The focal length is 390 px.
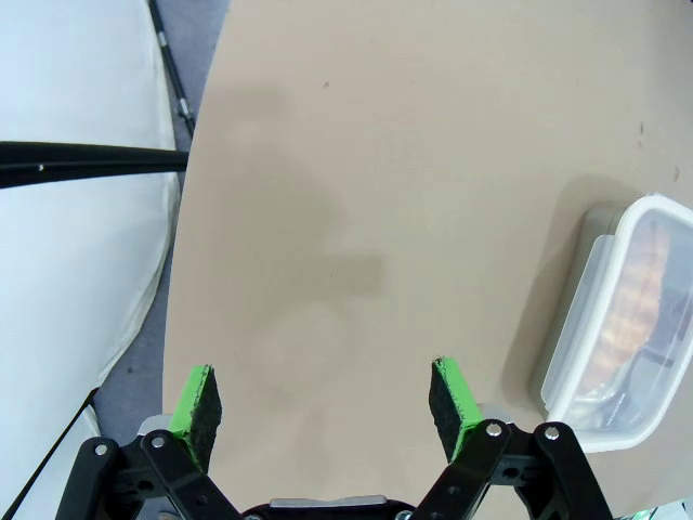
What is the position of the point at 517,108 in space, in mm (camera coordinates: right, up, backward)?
(115, 106, -234)

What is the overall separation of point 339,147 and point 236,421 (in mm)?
220

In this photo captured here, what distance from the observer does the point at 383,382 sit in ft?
0.923

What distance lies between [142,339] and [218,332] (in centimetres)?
112.3

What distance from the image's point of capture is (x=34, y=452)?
0.767 m

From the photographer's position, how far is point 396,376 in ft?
0.920

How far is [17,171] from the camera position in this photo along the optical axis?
11.84 inches

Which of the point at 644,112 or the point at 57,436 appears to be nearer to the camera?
the point at 644,112

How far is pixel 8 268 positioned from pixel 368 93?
0.719 metres

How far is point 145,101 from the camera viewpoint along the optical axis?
0.945 metres

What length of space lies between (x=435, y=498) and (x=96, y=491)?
79 millimetres

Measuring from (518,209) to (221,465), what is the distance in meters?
0.315

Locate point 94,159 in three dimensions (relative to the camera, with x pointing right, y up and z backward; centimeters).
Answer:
(-34.3, 14.4, -44.6)

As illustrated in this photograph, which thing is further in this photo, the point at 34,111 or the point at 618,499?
the point at 34,111

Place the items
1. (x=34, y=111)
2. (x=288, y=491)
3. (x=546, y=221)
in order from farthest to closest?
(x=34, y=111), (x=288, y=491), (x=546, y=221)

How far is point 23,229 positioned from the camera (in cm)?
55.3

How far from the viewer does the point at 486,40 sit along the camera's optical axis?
0.727ft

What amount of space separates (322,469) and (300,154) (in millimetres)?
251

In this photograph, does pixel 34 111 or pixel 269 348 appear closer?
pixel 269 348

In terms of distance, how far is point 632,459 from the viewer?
1.075 feet

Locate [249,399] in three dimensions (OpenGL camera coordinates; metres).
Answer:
(-0.074, -0.102, -0.282)

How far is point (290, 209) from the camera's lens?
247 mm

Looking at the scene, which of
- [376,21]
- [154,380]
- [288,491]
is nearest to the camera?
[376,21]
